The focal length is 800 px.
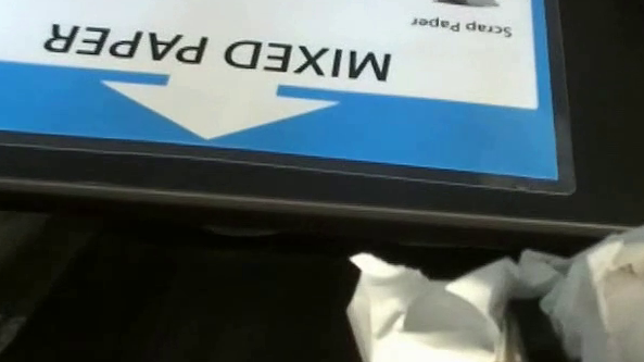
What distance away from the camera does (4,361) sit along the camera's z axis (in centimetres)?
50.0

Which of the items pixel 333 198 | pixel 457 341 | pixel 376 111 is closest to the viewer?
pixel 457 341

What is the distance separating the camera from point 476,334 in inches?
6.10

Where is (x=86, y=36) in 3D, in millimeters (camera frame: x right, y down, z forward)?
(-101, -62, 366)

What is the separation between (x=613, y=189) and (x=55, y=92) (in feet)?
0.752

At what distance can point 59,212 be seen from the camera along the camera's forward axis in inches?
12.89

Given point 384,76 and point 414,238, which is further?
point 384,76

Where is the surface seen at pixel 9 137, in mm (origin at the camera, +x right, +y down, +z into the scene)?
(-120, -16, 329)

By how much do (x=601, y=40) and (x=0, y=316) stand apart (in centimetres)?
36.9

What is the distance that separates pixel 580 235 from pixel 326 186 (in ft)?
0.330

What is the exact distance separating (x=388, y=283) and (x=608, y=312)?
0.167 feet

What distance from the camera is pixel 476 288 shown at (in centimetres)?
16.2

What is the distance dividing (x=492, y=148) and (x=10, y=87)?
0.649 ft

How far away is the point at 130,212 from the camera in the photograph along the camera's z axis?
321 millimetres

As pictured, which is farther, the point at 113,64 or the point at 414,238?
the point at 113,64

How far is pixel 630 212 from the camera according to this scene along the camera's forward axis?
11.85 inches

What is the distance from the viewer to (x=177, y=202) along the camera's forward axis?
313mm

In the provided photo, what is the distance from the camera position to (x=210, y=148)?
0.324 m

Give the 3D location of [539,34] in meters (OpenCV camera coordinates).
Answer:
(0.101, -0.069, 0.368)

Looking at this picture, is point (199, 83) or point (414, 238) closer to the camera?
point (414, 238)

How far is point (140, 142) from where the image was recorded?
32.6 centimetres

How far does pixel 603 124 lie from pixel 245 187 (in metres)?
0.152

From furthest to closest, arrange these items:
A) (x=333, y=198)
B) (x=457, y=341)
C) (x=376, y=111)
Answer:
(x=376, y=111) → (x=333, y=198) → (x=457, y=341)
